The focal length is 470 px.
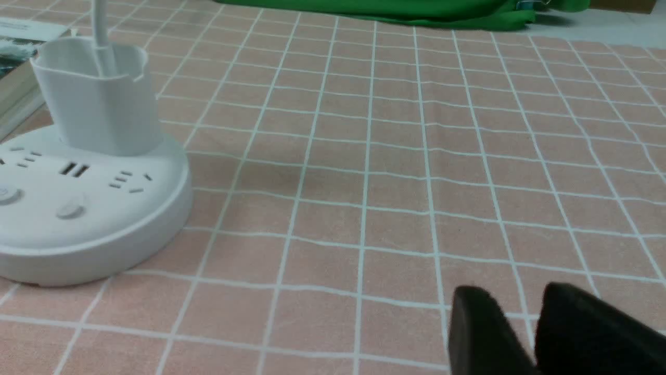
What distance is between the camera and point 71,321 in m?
0.240

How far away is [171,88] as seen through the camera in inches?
16.15

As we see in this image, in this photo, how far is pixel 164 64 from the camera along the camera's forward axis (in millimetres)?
439

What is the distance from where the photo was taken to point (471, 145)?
15.13 inches

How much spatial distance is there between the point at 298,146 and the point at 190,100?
0.108 metres

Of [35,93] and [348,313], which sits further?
[35,93]

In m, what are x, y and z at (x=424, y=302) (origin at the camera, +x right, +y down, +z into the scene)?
(0.052, 0.062, 0.267)

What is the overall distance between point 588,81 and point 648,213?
198mm

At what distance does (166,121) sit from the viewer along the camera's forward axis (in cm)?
37.5

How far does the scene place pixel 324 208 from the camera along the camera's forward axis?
1.038ft

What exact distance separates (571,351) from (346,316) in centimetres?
15.7

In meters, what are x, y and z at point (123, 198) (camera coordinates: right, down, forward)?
(-0.116, 0.003, 0.264)

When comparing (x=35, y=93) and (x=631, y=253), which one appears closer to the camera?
(x=631, y=253)

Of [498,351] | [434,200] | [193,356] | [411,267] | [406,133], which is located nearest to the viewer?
[498,351]

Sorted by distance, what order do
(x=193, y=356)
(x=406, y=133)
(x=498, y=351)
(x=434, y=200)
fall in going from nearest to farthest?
(x=498, y=351), (x=193, y=356), (x=434, y=200), (x=406, y=133)

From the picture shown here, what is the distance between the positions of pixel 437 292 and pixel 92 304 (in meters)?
0.188

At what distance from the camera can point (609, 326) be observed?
9.7cm

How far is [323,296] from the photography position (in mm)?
264

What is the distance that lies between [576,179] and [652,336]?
30.0 cm

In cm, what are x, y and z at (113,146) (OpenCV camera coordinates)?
(-13.0, -2.8, 28.1)

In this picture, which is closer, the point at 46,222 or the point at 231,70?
the point at 46,222

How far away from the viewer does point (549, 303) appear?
0.120 m

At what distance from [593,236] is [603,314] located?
248mm
